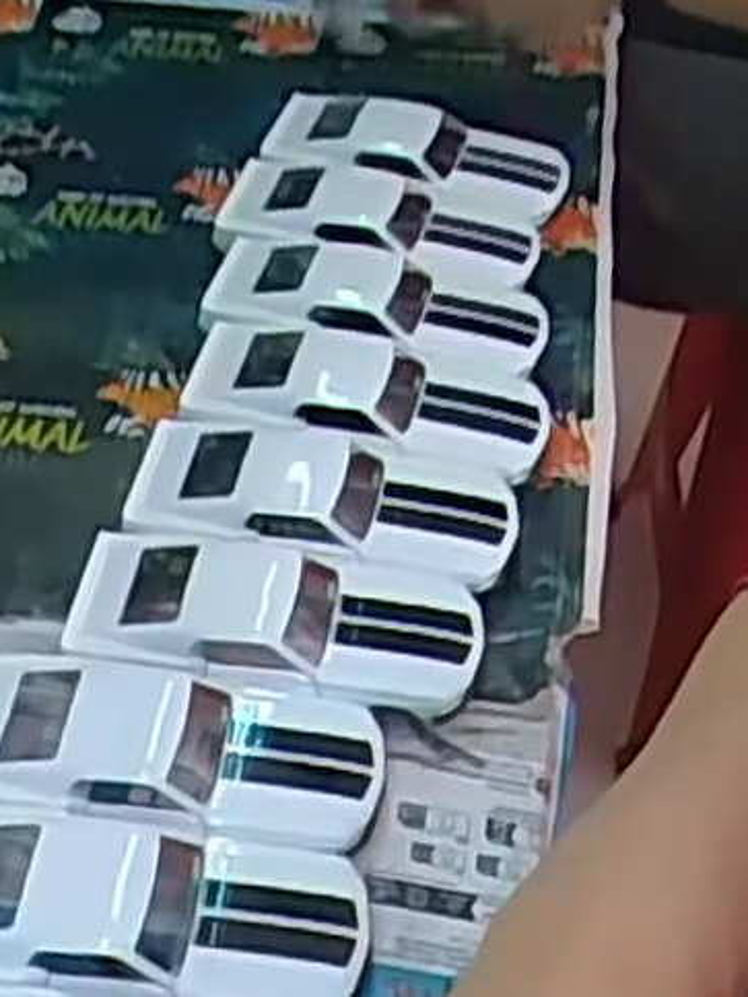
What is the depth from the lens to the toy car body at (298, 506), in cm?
54.1
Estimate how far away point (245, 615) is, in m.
0.49
